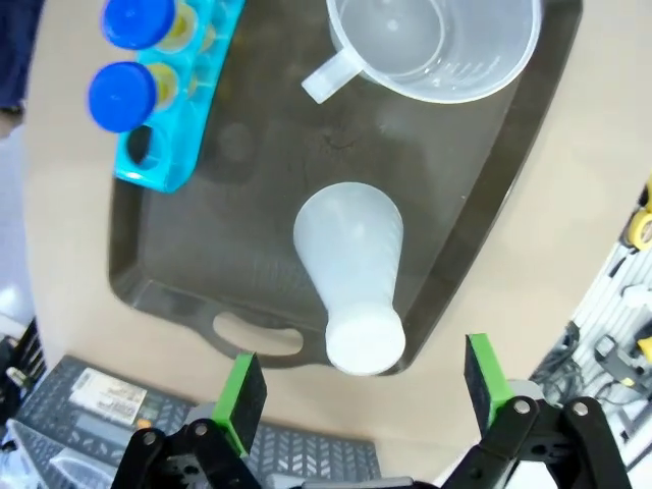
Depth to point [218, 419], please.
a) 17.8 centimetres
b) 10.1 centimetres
b
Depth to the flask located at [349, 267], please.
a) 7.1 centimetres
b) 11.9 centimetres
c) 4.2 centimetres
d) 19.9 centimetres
d
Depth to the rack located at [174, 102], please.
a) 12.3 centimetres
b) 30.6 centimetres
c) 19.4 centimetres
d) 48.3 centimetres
c
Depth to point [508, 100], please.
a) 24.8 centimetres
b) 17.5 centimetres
a
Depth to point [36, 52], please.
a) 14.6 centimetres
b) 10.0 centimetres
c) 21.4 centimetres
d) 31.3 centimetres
c
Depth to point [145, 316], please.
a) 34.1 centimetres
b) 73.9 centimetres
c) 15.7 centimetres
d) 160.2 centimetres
a
